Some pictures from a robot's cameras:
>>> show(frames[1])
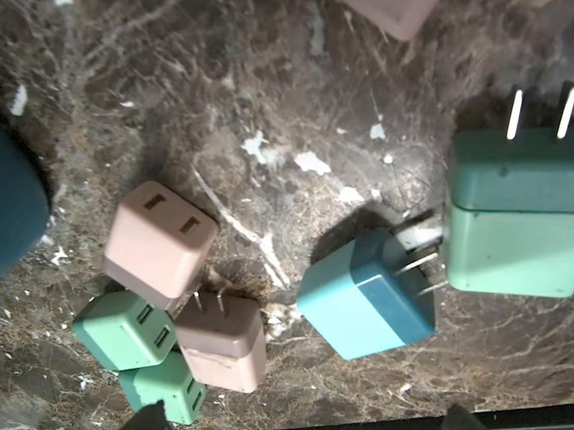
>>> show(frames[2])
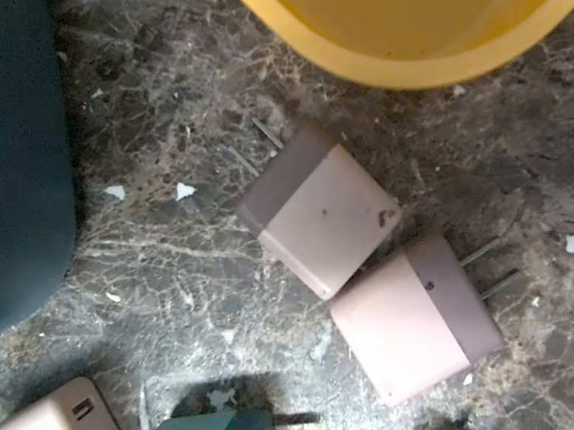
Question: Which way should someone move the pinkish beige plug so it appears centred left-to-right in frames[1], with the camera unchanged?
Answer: right

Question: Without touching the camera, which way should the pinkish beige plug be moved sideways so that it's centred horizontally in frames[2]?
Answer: left

